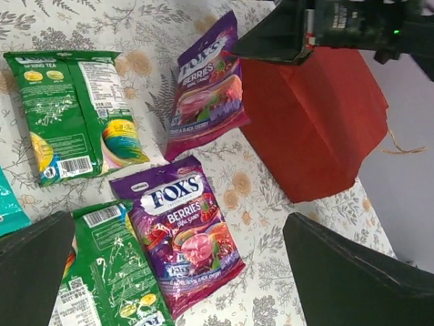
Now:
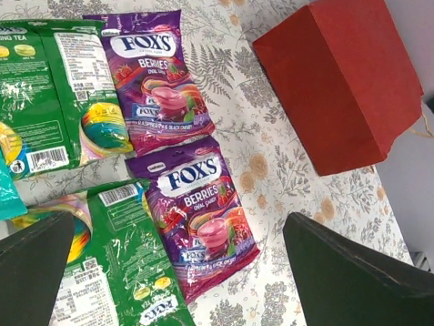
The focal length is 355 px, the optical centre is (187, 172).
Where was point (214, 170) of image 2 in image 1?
[196, 188]
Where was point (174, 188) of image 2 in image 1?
[157, 206]
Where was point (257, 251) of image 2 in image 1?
[243, 265]
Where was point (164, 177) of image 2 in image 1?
[147, 195]
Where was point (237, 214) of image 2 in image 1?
[221, 229]
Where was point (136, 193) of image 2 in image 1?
[119, 214]
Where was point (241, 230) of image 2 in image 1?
[225, 245]
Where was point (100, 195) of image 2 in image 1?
[84, 217]
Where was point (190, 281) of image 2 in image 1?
[176, 296]
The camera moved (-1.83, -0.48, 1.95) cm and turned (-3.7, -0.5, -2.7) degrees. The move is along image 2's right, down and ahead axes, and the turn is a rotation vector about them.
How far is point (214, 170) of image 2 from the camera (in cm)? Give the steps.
In image 1: (196, 188)
Lens distortion: small
With the camera's turn undone = (196, 188) rotated by (3.7, 0.5, 2.7) degrees = (199, 166)
Shift in x = 199 - 214 = -15 px
Pixels from centre = 199 - 187 = 12 px
Depth = (focal length * move right - pixels from centre * move ahead) / shift = (355 * (-1.83) - 12 * 1.95) / (-15) = (-649.65 - 23.4) / (-15) = -673.05 / (-15) = 44.9 cm
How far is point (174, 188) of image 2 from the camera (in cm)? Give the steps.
In image 1: (157, 206)
Lens distortion: small
With the camera's turn undone = (157, 206) rotated by (3.7, 0.5, 2.7) degrees = (159, 182)
Shift in x = 159 - 174 = -15 px
Pixels from centre = 159 - 187 = -28 px
Depth = (focal length * move right - pixels from centre * move ahead) / shift = (355 * (-1.83) - (-28) * 1.95) / (-15) = (-649.65 - (-54.6)) / (-15) = -595.05 / (-15) = 39.7 cm
